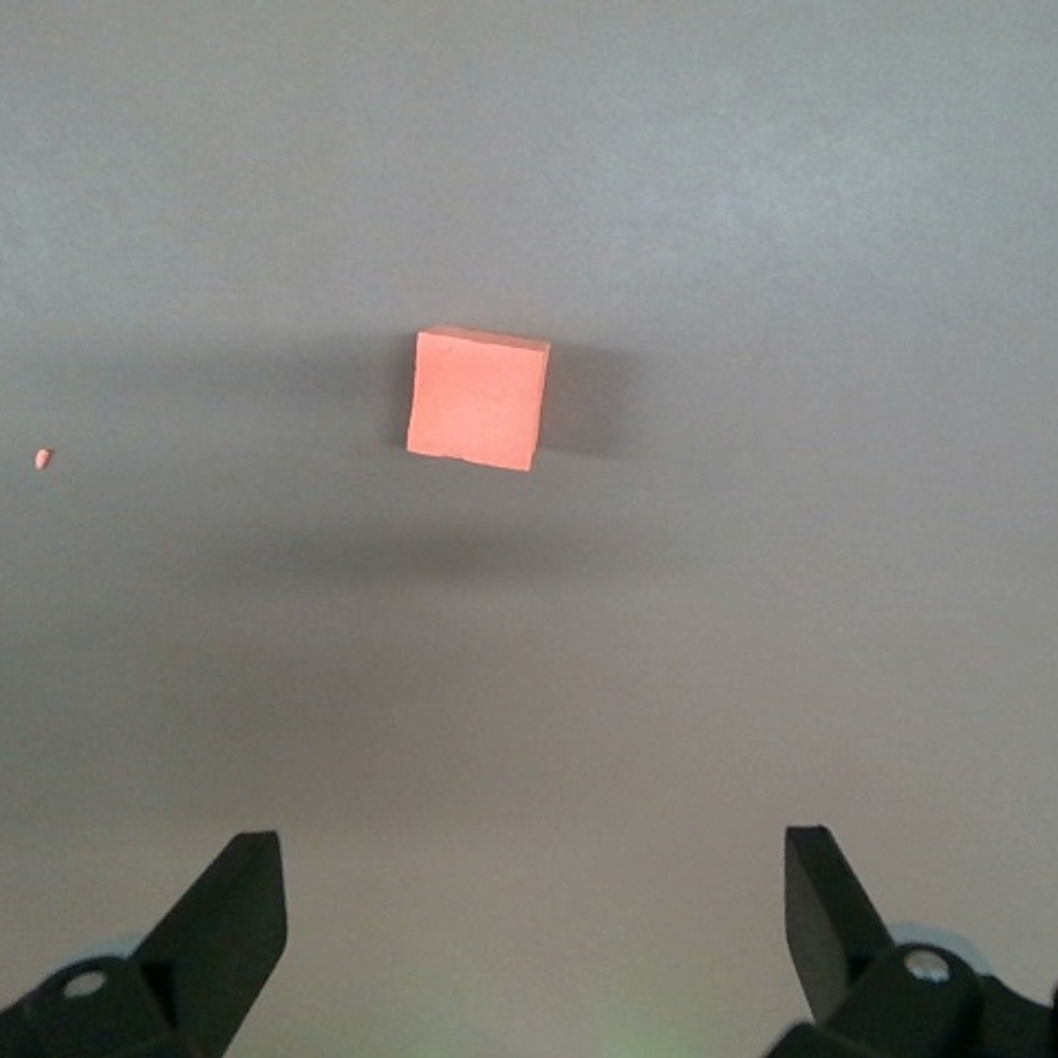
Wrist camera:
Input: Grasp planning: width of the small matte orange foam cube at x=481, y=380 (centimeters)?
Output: 6.1 cm
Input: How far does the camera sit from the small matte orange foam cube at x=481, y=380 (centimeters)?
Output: 41.0 cm
